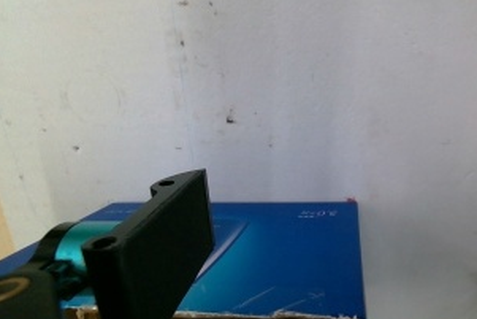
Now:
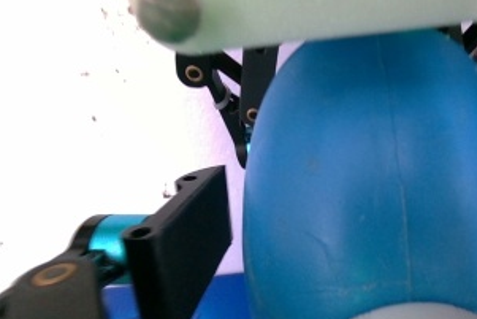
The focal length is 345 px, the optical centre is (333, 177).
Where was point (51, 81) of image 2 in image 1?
[156, 10]
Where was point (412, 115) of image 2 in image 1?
out of view
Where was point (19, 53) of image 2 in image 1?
out of view
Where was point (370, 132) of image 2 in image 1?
out of view
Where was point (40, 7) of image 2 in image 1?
out of view
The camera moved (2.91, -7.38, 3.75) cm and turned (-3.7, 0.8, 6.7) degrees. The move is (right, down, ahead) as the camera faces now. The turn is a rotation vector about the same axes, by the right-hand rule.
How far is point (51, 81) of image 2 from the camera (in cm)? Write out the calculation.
Match in image 1: (156, 10)
Lens distortion: small
Corrected for the turn = (156, 10) rotated by (3.7, -0.8, -6.7) degrees = (124, 4)
Parallax in y = 4 − 81 = -77 px
Pixels from centre = 4 − 177 = -173 px
Depth = (focal length × move down − pixels from centre × move ahead) ÷ parallax = (345 × (-7.38) − (-173) × 3.75) ÷ (-77) = (-2546.1 − (-648.75)) ÷ (-77) = -1897.35 ÷ (-77) = 24.6 cm
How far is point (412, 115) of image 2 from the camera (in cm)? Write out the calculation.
Match in image 1: out of view, so can't triangulate
Depth by eye ≈ 6.1 cm
